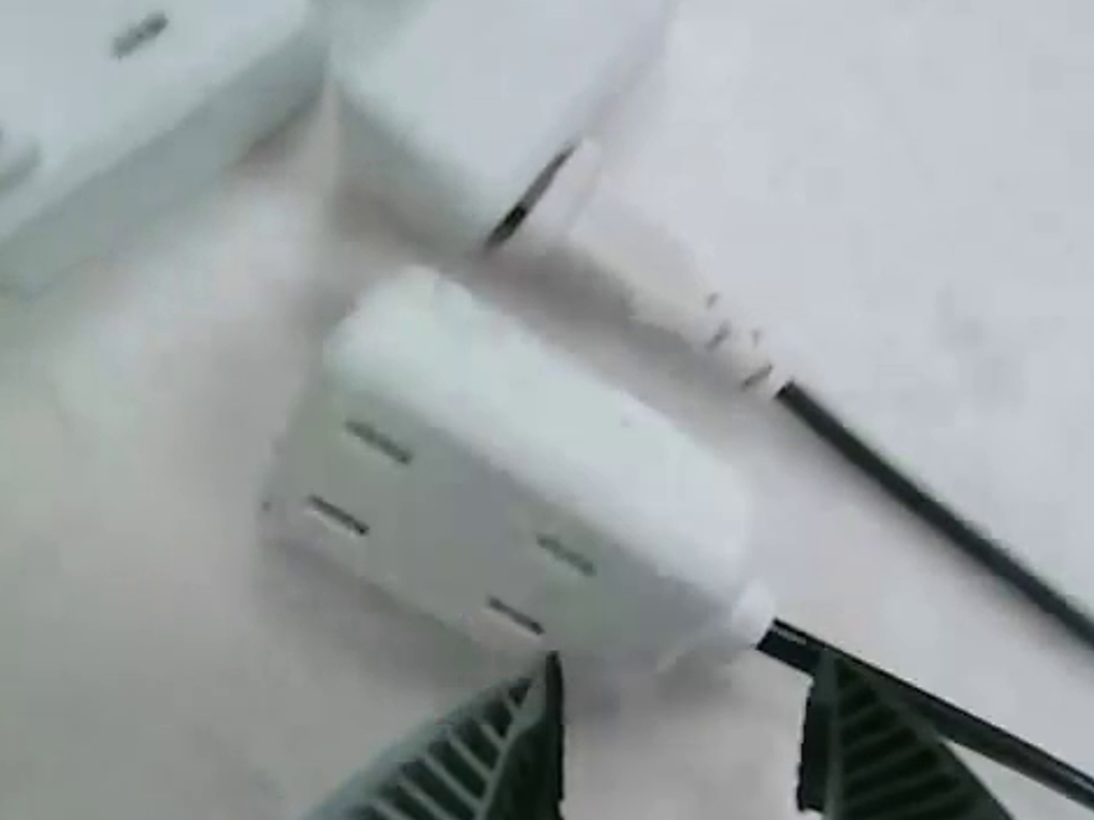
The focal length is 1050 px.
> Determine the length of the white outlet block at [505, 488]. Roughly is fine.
2 in.
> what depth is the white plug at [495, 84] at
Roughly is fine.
4 in.
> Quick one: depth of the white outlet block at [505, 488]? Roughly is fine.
4 in.
